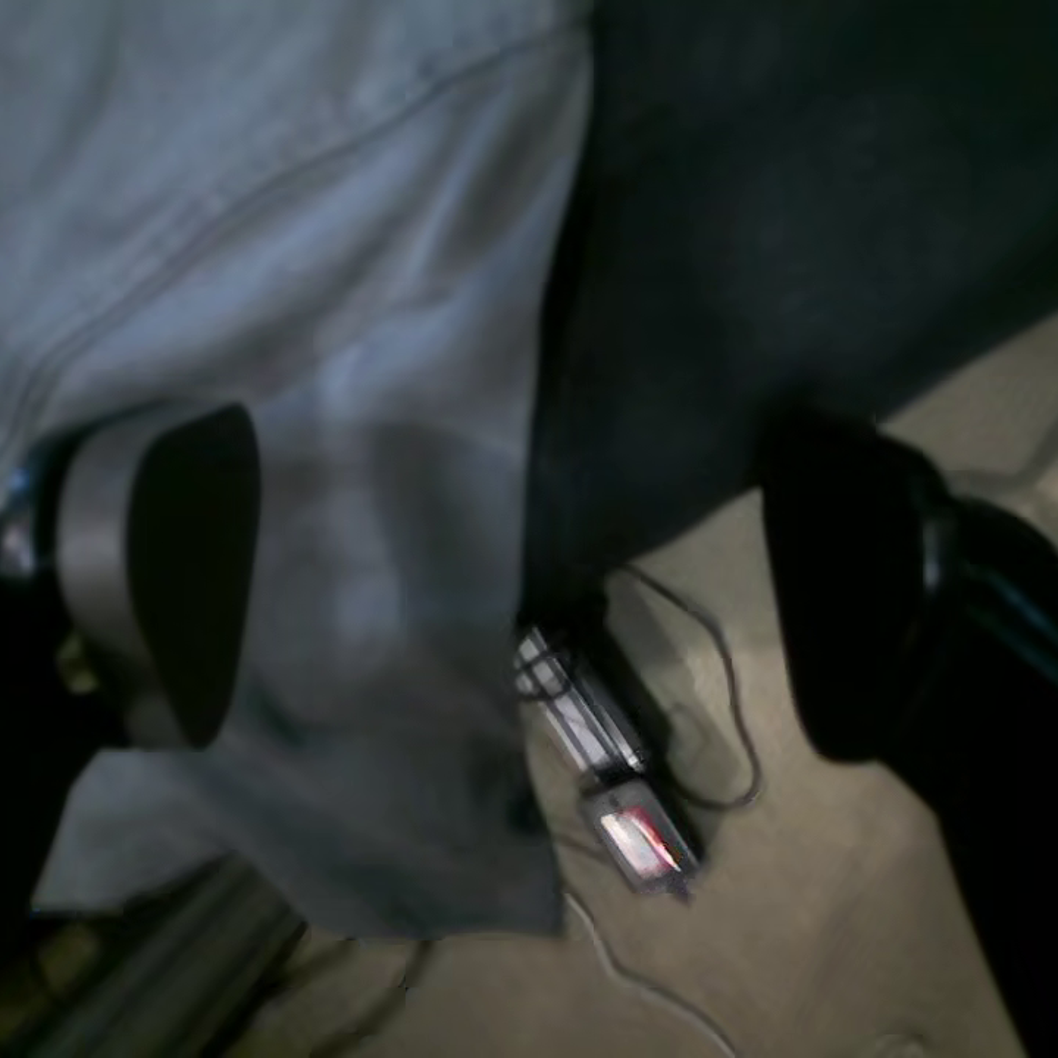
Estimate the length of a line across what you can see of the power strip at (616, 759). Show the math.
True span: about 8.8 cm
Edges: (580, 778), (649, 743)
Apparent span = sqrt((649 - 580)^2 + (778 - 743)^2) = 77 px
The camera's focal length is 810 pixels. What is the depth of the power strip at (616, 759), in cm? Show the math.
Distance from the camera = focal length * true span / apparent span = 810 * 8.8 / 77 = 92.6 cm
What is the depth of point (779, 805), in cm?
90.7
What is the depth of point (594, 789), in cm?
90.7
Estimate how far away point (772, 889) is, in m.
0.937
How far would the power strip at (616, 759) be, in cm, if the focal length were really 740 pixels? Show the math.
Distance from the camera = focal length * true span / apparent span = 740 * 8.8 / 77 = 84.6 cm
